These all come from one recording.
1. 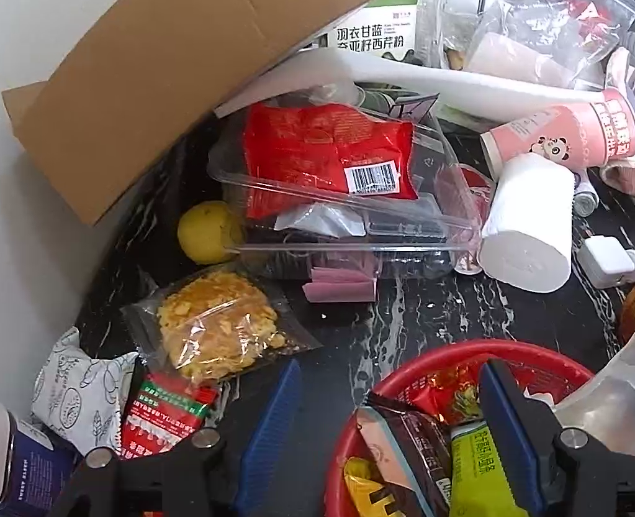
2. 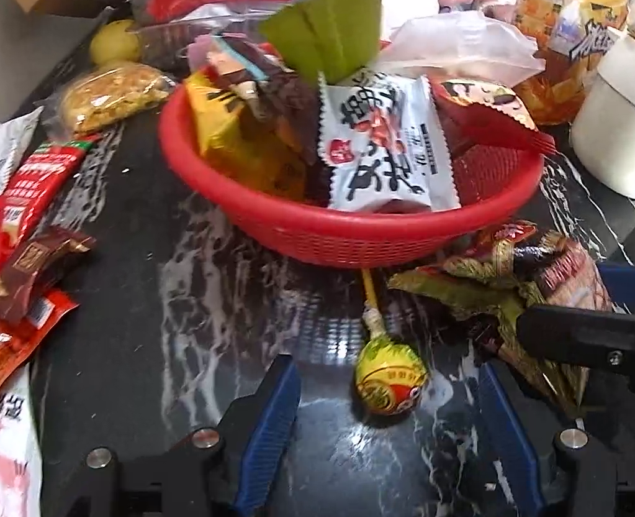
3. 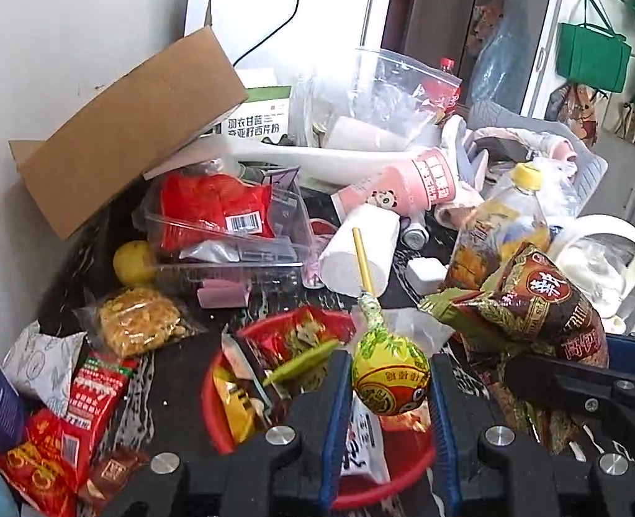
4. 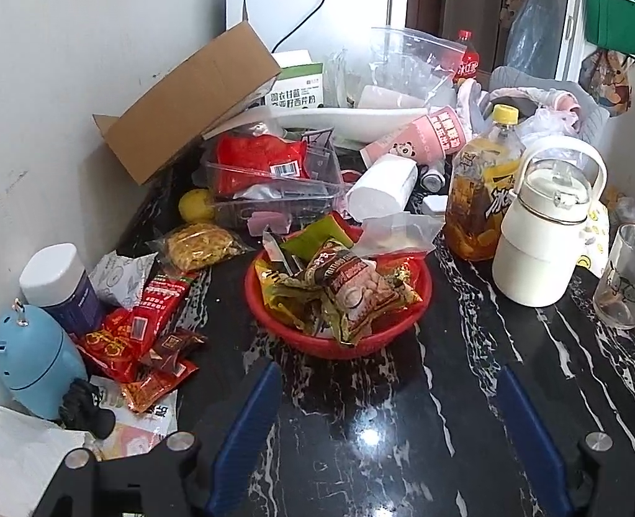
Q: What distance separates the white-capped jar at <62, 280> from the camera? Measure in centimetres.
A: 31.5 centimetres
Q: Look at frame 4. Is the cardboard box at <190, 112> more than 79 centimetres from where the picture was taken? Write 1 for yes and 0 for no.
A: 0
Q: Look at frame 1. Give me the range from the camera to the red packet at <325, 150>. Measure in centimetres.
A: 29.8 centimetres
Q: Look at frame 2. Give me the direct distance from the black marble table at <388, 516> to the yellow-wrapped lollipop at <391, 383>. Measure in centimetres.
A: 5.0 centimetres
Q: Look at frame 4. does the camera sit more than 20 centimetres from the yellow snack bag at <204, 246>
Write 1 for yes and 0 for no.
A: 1
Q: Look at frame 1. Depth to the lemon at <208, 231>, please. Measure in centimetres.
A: 29.3 centimetres
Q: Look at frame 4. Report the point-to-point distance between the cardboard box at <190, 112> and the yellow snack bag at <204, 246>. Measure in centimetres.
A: 16.8 centimetres
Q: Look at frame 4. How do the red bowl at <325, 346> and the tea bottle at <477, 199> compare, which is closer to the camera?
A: the red bowl
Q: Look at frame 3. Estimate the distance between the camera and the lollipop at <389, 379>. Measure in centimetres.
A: 10.4 centimetres
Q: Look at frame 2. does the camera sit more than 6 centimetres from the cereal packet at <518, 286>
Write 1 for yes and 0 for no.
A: 1
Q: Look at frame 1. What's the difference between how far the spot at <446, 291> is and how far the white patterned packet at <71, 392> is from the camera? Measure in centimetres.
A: 9.1 centimetres
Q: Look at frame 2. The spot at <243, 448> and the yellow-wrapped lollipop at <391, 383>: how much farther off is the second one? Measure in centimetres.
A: 4.0 centimetres
